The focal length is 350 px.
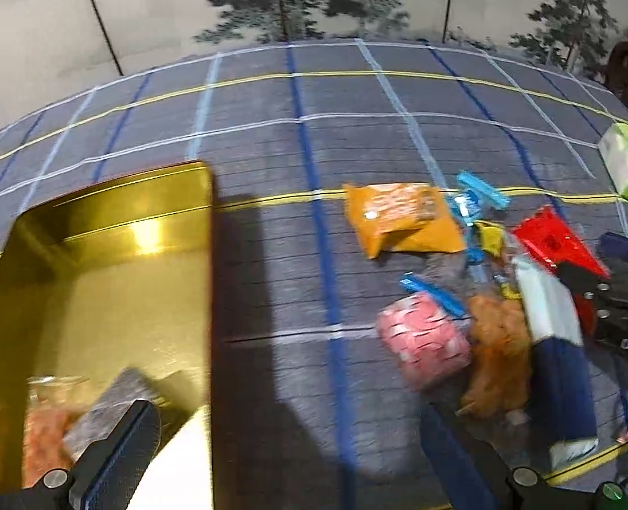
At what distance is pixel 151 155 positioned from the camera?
31.2 centimetres

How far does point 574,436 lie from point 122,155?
1.424 ft

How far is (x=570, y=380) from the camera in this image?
0.151 m

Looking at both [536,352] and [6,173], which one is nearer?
[536,352]

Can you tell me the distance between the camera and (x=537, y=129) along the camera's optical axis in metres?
0.336

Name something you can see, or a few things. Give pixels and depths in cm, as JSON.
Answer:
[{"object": "pink packet", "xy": [424, 341], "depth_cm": 17.2}, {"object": "gold tin", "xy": [4, 318], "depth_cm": 17.9}, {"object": "orange packet", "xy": [400, 220], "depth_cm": 21.1}]

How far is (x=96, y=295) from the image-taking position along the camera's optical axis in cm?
22.1

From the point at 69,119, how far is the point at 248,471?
0.507 metres

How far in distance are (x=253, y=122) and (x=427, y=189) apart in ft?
0.630

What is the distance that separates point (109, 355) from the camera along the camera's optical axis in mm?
195

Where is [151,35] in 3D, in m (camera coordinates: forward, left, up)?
(0.773, 0.430, 0.636)

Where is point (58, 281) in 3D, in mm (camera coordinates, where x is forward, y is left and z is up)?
(230, 204, -14)

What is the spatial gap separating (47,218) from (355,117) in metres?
0.290

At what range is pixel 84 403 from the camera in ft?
0.550

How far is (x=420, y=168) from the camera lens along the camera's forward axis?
0.283m

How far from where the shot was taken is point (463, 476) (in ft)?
0.235

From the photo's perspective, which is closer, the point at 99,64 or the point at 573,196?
the point at 573,196

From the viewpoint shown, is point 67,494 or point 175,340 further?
point 175,340
